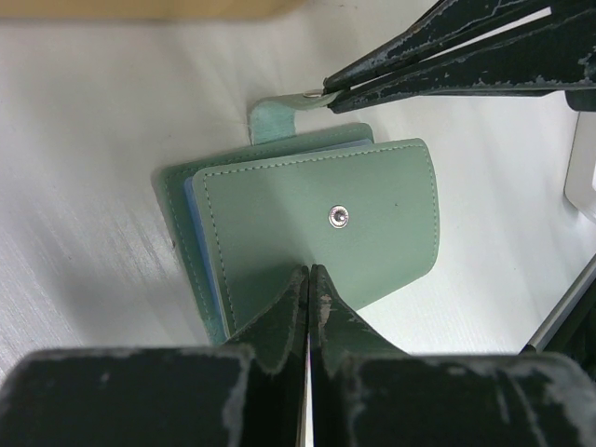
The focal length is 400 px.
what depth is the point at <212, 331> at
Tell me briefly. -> Around 6 in.
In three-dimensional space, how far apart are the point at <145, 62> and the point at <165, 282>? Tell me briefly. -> 3 in
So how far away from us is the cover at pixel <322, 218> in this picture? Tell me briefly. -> I'd estimate 6 in.
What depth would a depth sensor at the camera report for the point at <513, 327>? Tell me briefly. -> Maybe 10 in.
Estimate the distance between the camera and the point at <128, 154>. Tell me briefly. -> The depth is 6 in.
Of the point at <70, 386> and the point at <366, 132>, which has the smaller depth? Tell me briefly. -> Closer: the point at <70, 386>
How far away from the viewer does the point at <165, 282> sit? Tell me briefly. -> Maybe 6 in.
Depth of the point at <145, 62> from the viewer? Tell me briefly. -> Its depth is about 6 in.
